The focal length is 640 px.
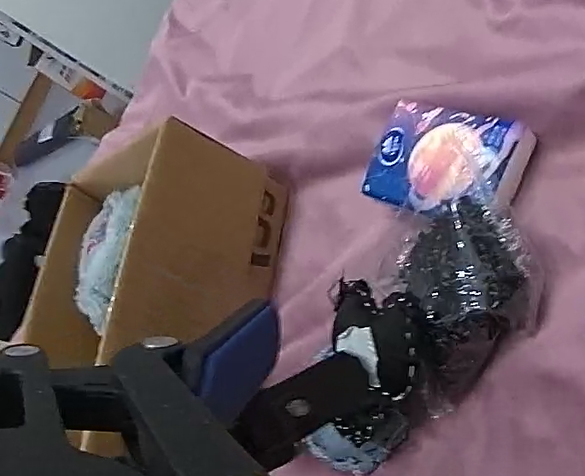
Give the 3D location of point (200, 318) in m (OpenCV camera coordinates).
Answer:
(-0.050, 0.043, 0.338)

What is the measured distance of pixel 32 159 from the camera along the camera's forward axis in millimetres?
2344

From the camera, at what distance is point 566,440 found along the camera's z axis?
0.217 meters

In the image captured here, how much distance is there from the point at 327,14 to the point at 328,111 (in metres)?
0.104

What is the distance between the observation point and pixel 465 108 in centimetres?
29.5

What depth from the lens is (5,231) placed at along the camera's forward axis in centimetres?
240.6

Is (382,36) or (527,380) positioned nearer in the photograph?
(527,380)

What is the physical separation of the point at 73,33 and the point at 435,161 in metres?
1.450

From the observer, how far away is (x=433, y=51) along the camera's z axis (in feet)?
1.125

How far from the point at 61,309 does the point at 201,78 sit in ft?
0.767

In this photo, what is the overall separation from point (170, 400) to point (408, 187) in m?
0.218

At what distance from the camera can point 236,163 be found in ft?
1.238

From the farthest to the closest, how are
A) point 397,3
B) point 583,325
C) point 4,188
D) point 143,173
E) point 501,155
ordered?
point 4,188
point 143,173
point 397,3
point 501,155
point 583,325

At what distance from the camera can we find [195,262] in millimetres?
345

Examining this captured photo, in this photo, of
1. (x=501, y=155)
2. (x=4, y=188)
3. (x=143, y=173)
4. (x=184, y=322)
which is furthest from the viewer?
(x=4, y=188)

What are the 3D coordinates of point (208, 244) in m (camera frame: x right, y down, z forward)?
(-0.047, 0.004, 0.353)

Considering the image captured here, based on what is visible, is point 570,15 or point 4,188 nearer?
point 570,15

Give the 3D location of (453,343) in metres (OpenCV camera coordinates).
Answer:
(0.061, 0.041, 0.239)

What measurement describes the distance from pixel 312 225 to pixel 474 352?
5.91 inches

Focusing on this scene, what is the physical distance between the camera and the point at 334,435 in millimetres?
279

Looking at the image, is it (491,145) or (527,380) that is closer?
(527,380)

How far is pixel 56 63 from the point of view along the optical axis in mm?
1893

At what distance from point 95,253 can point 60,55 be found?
5.289ft
